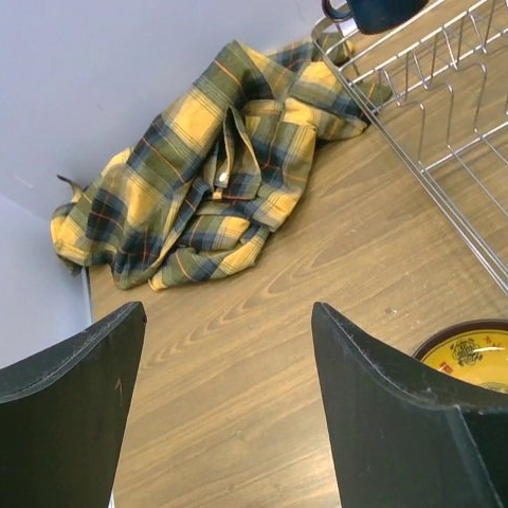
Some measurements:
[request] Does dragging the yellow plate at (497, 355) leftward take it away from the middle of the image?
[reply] no
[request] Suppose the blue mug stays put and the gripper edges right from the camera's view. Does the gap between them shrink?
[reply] yes
